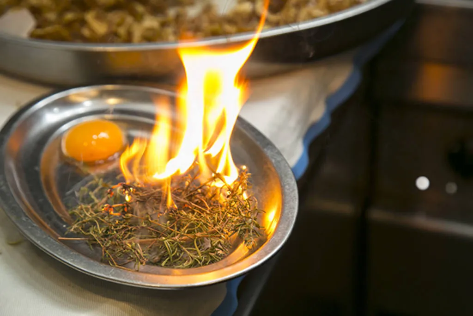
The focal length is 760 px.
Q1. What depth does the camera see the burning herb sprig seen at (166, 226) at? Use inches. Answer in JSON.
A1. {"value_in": 17.7}

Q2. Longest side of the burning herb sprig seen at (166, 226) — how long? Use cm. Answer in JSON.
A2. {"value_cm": 11.0}

